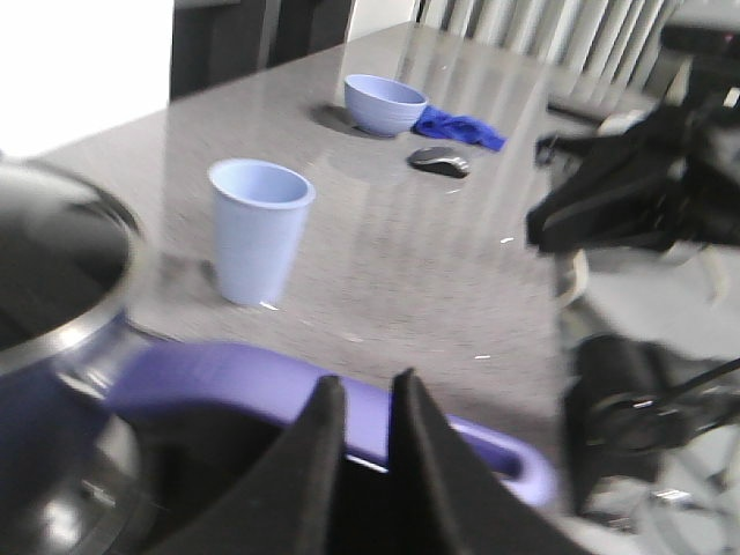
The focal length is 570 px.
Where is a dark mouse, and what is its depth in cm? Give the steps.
Location: (439, 161)
Edges: (413, 153), (468, 166)
Size in the image = √((468 − 413)² + (166 − 153)²) = 57 px
True size ≈ 9.1 cm
Depth = focal length × true size ÷ size in the image = 570 × 9.1 ÷ 57 = 91.0 cm
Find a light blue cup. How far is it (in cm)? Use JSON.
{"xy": [256, 230], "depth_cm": 46.0}
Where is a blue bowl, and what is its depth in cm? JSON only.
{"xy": [384, 103], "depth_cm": 94.7}
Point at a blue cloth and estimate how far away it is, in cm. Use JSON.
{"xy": [460, 126], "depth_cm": 111.9}
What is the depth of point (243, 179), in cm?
50.3
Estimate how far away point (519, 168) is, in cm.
105.5
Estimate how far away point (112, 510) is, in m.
0.296
